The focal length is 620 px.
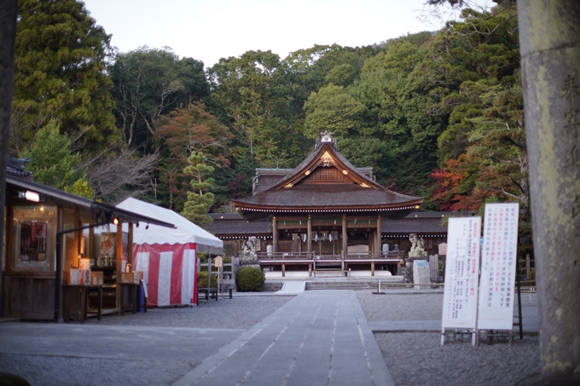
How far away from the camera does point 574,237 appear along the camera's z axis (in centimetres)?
452

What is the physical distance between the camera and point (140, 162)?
34.9 m

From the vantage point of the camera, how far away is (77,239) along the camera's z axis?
12484mm

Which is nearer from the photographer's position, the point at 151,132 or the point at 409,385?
the point at 409,385

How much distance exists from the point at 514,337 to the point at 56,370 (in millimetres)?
6139

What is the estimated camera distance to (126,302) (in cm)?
1391

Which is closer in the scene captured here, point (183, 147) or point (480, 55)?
point (480, 55)

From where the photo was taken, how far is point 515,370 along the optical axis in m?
6.17

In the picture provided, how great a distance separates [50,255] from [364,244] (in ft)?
92.3

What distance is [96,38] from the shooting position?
36656 millimetres

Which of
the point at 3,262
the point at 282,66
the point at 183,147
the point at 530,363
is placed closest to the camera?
the point at 530,363

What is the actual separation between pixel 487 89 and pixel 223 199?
25.4m

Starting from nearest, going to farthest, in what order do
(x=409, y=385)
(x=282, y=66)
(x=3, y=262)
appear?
(x=409, y=385)
(x=3, y=262)
(x=282, y=66)

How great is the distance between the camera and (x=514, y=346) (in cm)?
792

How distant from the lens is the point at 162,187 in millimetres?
45781

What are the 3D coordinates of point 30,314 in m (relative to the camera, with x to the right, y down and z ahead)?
(-4.69, 2.20, 11.13)

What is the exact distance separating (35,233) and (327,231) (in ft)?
88.1

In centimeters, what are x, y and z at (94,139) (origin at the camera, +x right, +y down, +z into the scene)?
(-1150, -316, 3619)

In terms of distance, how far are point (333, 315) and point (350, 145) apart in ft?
123

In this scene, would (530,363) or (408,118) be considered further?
(408,118)

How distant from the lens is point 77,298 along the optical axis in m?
11.8

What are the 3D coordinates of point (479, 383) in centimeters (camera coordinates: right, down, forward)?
(172, 173, 558)

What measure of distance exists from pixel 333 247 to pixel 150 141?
19145 millimetres
